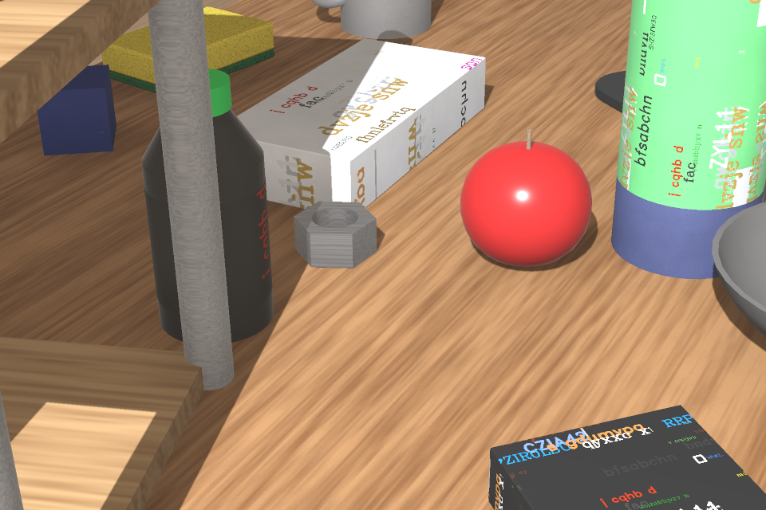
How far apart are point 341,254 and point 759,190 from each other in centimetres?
21.7

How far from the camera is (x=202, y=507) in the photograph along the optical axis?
1.546 ft

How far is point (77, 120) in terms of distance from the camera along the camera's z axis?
76.5cm

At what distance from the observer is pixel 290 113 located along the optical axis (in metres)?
0.732

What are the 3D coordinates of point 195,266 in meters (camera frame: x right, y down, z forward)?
(-0.079, 0.005, 0.511)

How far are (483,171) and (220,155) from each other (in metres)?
0.146

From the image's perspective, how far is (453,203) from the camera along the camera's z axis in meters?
0.705

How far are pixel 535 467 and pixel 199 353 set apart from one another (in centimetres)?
16.5

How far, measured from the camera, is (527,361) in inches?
21.99

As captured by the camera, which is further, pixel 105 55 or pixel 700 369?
pixel 105 55

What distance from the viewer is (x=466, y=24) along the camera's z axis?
3.288 feet

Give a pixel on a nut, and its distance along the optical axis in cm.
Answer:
(335, 234), 62.9 cm

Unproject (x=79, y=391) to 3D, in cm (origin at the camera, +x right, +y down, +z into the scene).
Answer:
(-13.1, 5.9, 51.9)

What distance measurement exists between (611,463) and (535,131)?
0.386m

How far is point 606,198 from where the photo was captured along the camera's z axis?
710 mm

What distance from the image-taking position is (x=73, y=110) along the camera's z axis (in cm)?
76.2

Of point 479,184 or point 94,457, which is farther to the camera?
point 479,184

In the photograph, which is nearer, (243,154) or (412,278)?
(243,154)

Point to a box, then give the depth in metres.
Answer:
(362, 120), 0.720 metres
